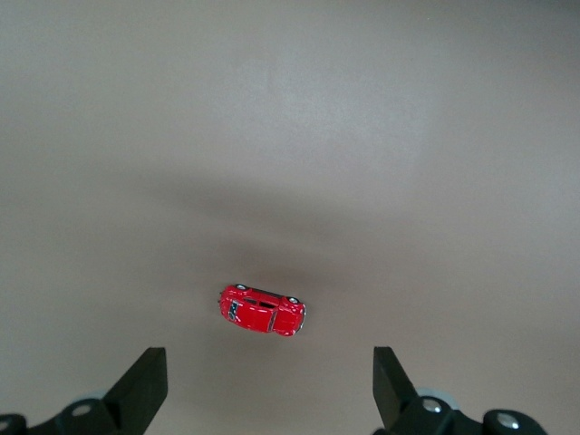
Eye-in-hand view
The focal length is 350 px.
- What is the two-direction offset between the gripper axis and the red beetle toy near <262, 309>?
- left by 2.2 cm and down by 4.8 cm
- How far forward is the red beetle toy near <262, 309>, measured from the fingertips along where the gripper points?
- 20.1 cm
